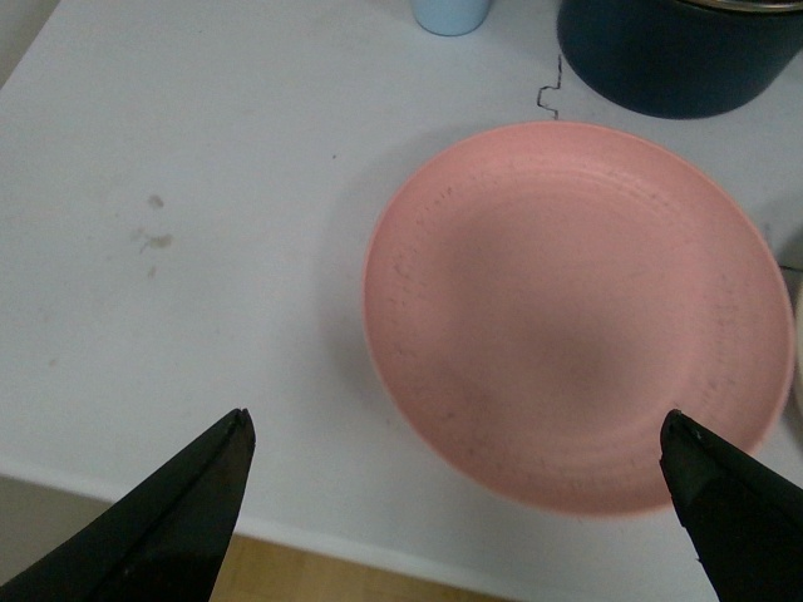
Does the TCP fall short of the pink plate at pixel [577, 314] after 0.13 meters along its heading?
yes

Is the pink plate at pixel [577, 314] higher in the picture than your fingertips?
Yes.

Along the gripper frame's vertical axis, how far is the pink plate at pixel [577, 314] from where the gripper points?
Move 0.077 meters down.

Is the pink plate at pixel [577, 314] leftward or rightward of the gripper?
Hmm, right.

